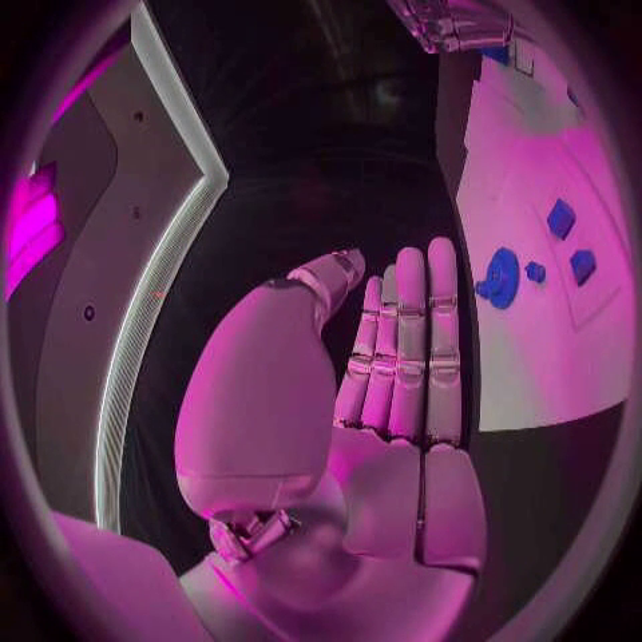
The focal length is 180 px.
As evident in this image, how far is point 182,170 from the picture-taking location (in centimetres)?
117.5

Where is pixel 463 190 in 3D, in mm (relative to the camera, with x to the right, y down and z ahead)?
(289, -215, 266)

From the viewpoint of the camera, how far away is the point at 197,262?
117.6cm

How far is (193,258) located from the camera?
48.17 inches

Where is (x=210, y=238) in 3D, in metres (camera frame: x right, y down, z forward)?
(-0.878, -0.521, 1.212)

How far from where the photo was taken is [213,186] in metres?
1.40

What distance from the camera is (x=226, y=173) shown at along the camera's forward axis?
148.0 cm

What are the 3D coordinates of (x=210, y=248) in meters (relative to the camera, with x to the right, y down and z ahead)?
(-0.834, -0.439, 1.163)

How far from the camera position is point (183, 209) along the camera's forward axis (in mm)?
1237

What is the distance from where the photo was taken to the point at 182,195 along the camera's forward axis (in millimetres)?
1215

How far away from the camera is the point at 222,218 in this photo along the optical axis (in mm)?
1246

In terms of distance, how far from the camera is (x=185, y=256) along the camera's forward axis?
129.4 cm
